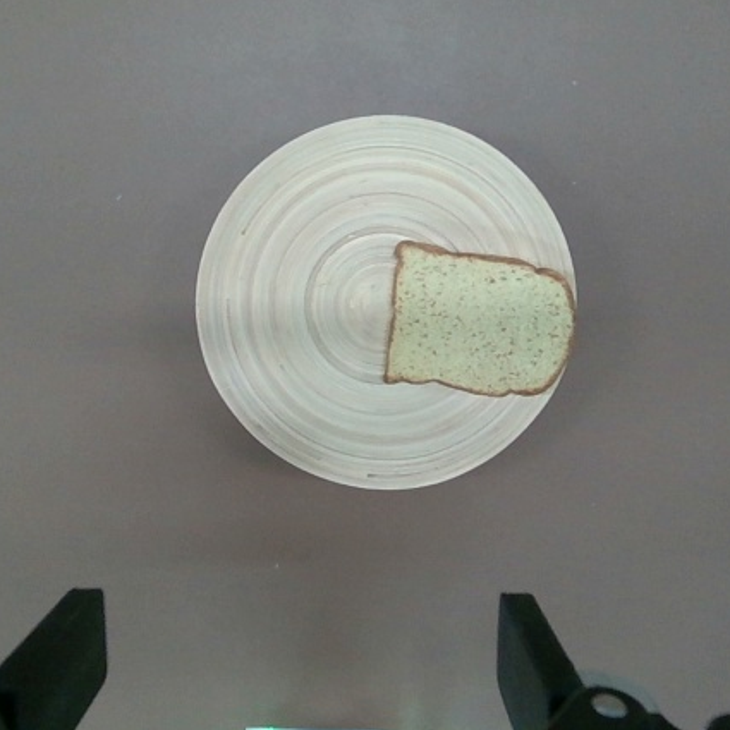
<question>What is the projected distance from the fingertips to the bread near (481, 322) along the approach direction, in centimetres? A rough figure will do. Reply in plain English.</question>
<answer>The axial distance from the jaws to the bread near (481, 322) is 36 cm.</answer>
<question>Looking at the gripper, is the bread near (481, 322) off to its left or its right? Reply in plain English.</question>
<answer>To grasp the bread near (481, 322), the jaws have to slide right.</answer>
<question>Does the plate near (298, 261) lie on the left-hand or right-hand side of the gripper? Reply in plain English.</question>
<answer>To bring the tool in line with the plate near (298, 261), nudge it left.</answer>
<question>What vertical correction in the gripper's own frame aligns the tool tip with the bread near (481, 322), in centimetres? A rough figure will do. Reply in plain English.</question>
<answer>The up/down move of the end effector in its own frame that lines it up with the bread near (481, 322) is 6 cm up.</answer>
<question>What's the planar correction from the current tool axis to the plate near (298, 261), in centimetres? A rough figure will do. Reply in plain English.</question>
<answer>The in-plane displacement from the gripper axis to the plate near (298, 261) amounts to 3 cm left and 10 cm up.</answer>
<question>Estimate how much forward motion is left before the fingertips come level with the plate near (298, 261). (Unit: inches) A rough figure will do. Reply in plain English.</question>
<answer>Counting only the direction the gripper points, the plate near (298, 261) is ahead of the jaw tips by 15 in.</answer>
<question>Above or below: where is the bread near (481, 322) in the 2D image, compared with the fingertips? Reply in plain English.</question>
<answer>The bread near (481, 322) appears above the fingertips in the 2D image.</answer>
